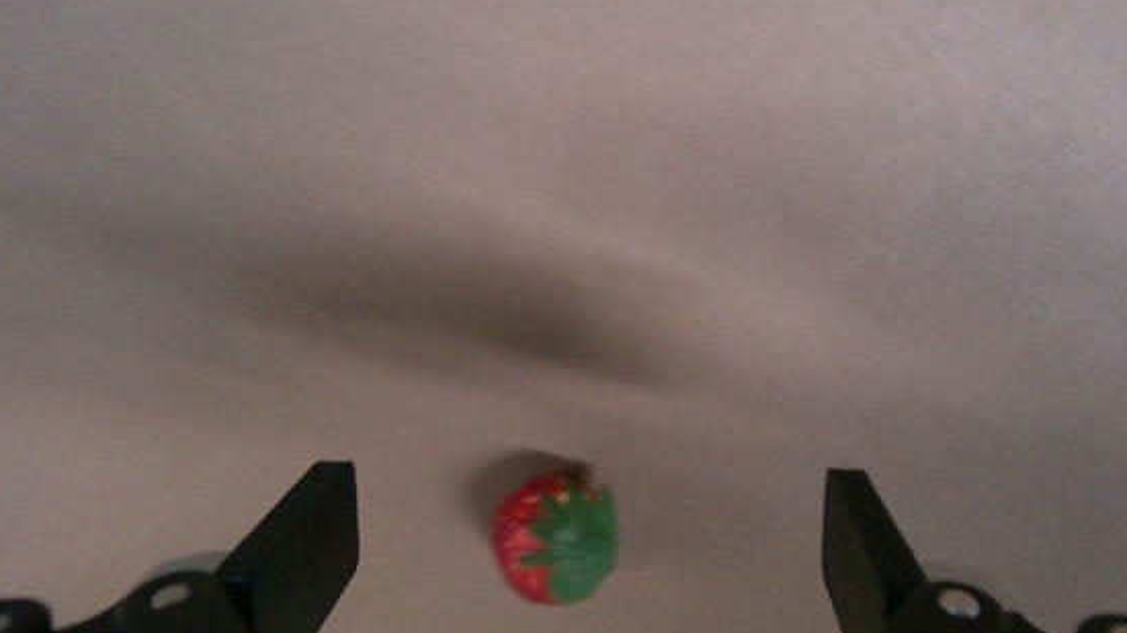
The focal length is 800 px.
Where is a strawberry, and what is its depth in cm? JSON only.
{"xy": [556, 527], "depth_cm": 20.5}
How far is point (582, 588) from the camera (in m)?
0.208
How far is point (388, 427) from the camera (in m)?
0.209
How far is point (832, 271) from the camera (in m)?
0.202
